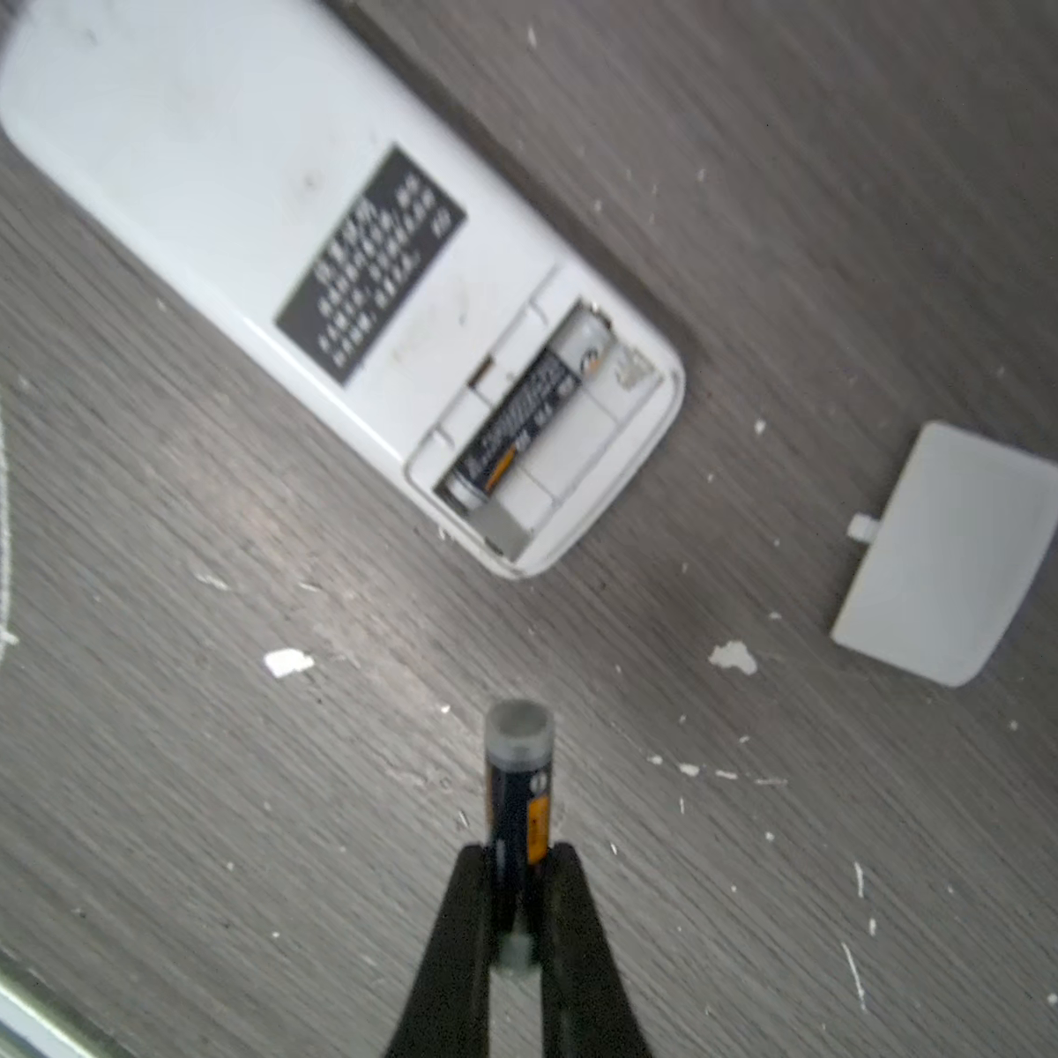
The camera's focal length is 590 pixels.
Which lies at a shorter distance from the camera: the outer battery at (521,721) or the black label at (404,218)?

outer battery

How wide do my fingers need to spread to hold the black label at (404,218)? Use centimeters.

1.6

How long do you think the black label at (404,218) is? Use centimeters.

3.6

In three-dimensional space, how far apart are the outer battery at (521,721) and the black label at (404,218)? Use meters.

0.083

